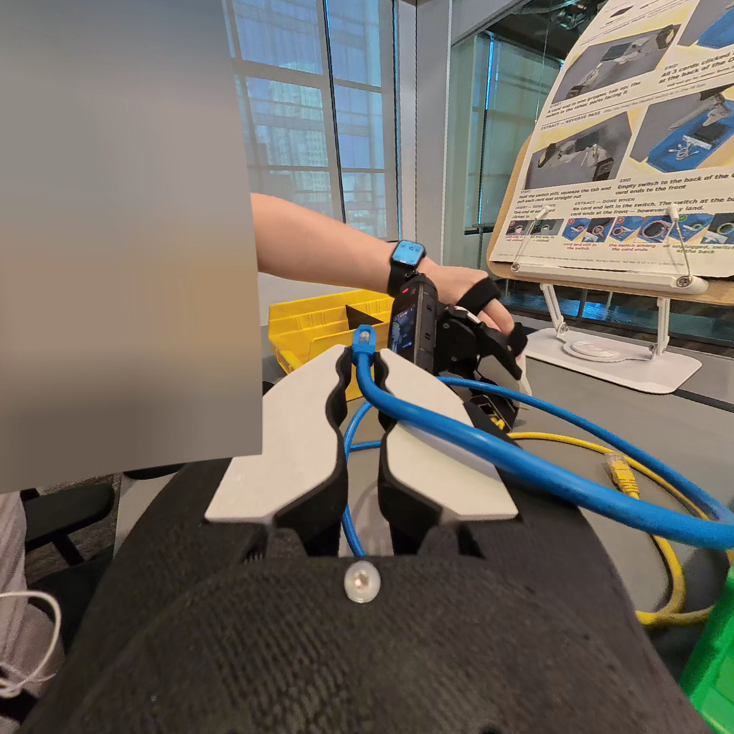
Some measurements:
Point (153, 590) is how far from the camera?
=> 2.1 inches
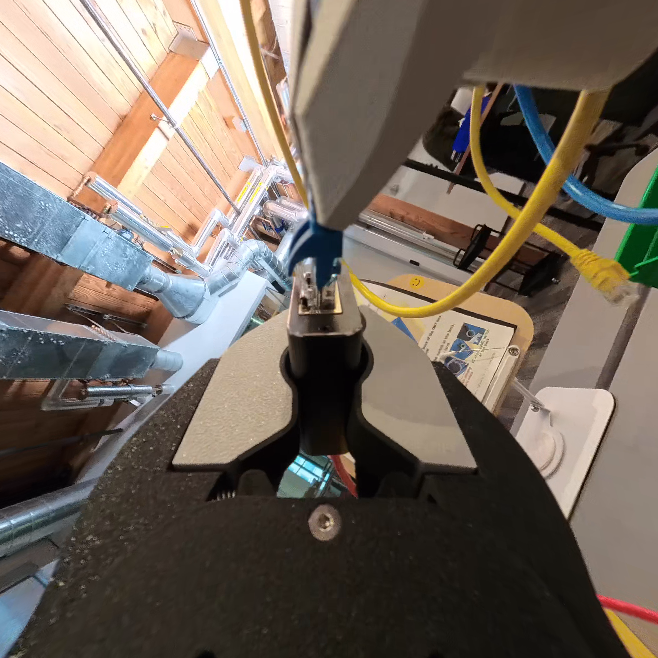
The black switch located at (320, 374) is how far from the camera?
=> 3.3 inches
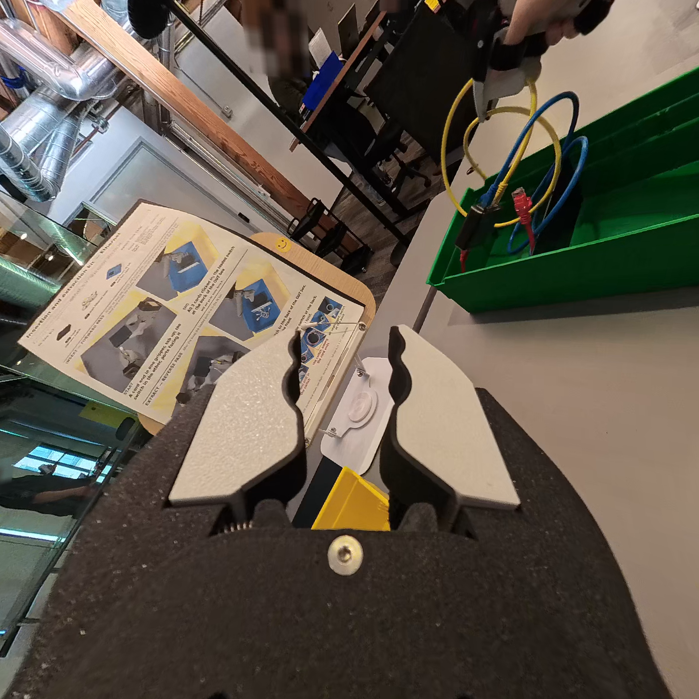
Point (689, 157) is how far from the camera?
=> 13.7 inches
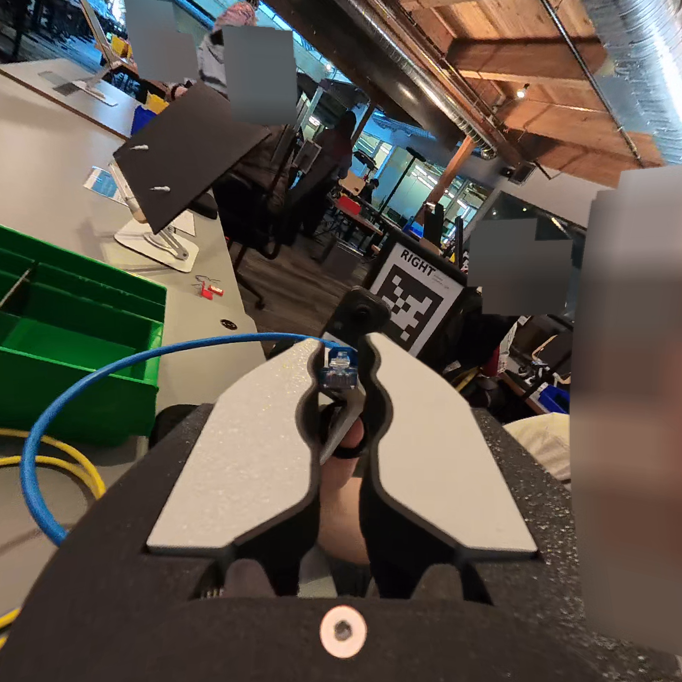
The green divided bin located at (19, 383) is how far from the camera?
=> 12.5 inches
